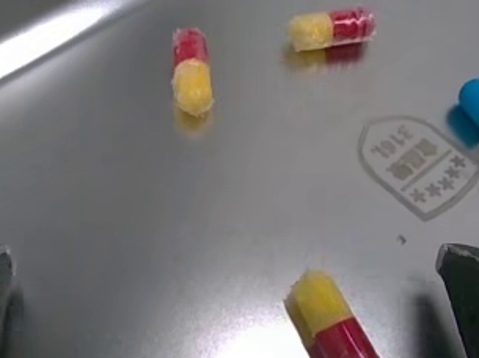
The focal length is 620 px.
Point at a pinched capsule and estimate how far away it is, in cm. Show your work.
Pixel: (316, 32)
Opposite edges: (291, 34), (373, 23)
Size in pixels = sqrt((373 - 291)^2 + (34 - 23)^2) = 83 px
Real size ≈ 1.8 cm
Distance = focal length * real size / size in pixels = 620 * 1.8 / 83 = 13.4 cm
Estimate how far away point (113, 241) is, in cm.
11.1
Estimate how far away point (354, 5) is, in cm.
14.5
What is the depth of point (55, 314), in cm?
10.3
